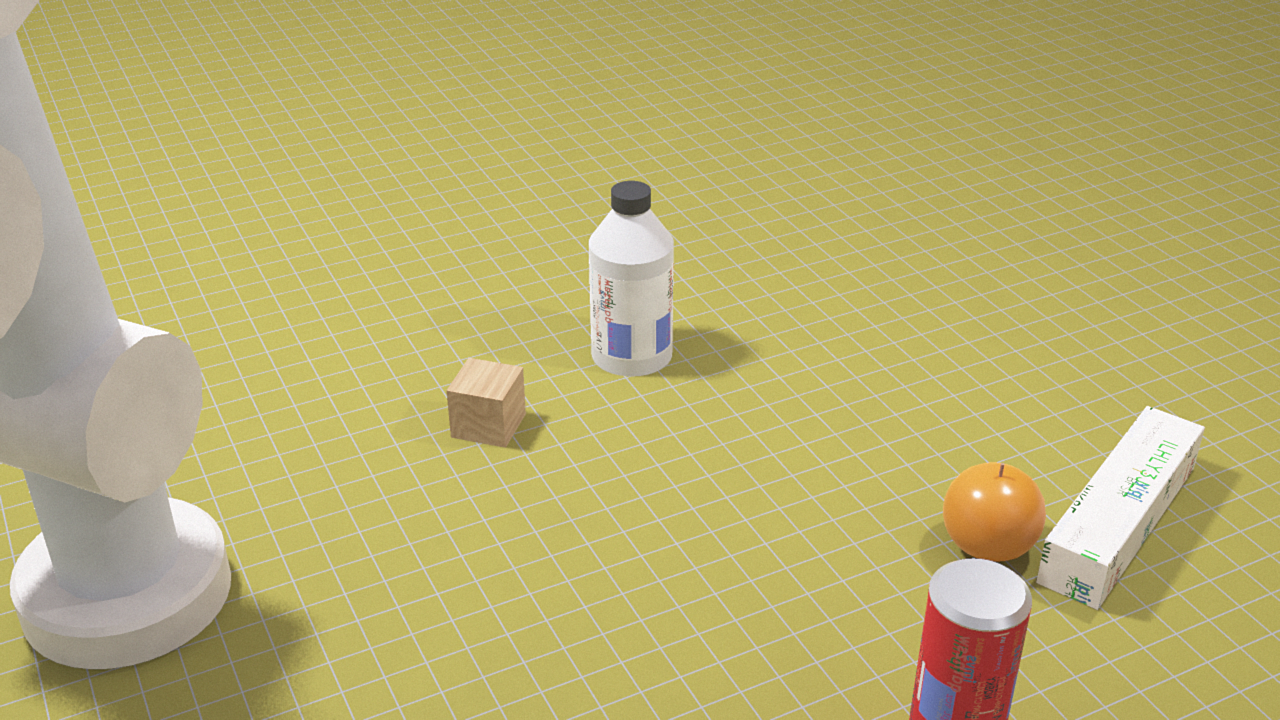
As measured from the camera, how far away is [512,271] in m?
1.28

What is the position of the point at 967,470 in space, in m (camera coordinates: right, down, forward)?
(0.217, 0.073, 0.977)

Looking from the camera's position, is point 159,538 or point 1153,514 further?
point 1153,514

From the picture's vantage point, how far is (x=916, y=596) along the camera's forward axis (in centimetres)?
95.6

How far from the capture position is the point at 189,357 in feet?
2.85

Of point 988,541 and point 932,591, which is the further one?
point 988,541

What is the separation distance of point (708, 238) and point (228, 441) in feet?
1.54

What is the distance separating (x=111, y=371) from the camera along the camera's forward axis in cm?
80.7

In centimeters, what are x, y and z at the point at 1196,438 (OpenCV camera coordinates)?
(38.8, 5.5, 102.8)

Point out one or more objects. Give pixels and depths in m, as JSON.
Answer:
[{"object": "bottle", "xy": [631, 285], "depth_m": 1.108}, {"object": "box", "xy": [1119, 507], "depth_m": 0.967}]

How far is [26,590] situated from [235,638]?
0.427 ft

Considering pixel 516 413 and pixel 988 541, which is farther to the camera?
pixel 516 413

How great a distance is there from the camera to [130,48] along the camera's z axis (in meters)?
1.68

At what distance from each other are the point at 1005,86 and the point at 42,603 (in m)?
1.12

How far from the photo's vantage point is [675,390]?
1.14 m

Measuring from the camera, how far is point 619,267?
3.611 feet

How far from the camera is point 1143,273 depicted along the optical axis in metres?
1.28

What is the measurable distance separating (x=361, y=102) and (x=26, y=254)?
0.94 meters
